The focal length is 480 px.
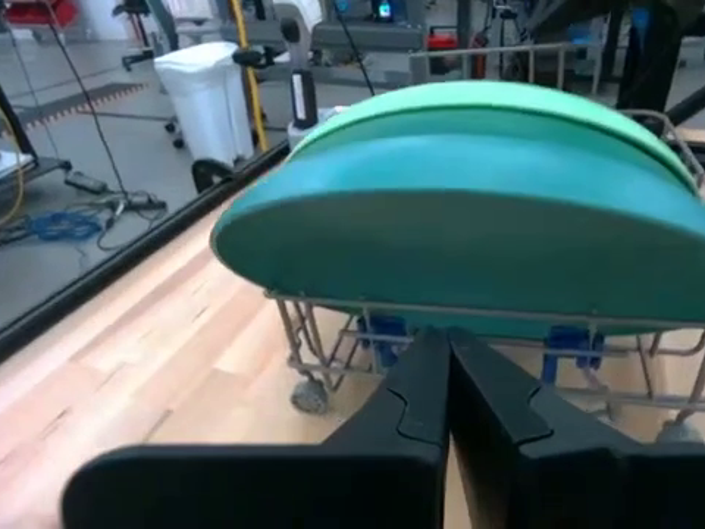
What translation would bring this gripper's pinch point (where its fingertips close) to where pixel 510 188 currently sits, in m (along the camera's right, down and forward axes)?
(0.027, -0.043, 0.035)

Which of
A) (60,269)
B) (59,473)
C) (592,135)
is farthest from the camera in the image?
(60,269)

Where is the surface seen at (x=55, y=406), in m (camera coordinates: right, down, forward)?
(-0.235, 0.113, 0.401)

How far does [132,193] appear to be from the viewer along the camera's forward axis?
2.768 meters

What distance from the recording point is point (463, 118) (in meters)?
0.178

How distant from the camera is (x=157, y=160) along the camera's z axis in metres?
3.206

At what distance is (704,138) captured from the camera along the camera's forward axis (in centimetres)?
68.5

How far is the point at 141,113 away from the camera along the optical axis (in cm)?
400.0

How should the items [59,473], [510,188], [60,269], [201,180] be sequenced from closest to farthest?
[510,188]
[59,473]
[201,180]
[60,269]

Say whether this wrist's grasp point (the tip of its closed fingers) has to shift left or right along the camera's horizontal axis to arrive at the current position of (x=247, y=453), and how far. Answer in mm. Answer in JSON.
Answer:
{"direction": "left", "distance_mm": 29}

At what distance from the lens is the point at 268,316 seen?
467 mm

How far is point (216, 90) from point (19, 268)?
128.3 centimetres

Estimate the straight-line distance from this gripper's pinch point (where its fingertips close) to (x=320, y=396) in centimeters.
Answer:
26.9

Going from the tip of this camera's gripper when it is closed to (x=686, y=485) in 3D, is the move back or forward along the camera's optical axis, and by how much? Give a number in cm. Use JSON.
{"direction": "back", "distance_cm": 7.5}

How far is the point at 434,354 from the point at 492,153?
90 mm

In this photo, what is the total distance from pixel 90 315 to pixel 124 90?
4.825 m

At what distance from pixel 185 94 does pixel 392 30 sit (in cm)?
116.6

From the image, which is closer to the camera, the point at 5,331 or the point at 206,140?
the point at 5,331

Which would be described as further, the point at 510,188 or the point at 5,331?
the point at 5,331

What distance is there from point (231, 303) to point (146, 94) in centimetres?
457.2

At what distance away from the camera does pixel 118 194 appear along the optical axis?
2.790m

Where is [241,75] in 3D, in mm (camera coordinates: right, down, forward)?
(-628, -1084, 2815)

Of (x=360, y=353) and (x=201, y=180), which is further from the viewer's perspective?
(x=201, y=180)

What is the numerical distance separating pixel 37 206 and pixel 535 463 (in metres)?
3.252

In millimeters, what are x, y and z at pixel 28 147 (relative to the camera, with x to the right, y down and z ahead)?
(-1889, -686, 2992)

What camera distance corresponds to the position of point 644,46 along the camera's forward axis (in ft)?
3.377

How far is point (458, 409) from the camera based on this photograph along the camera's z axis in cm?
8.5
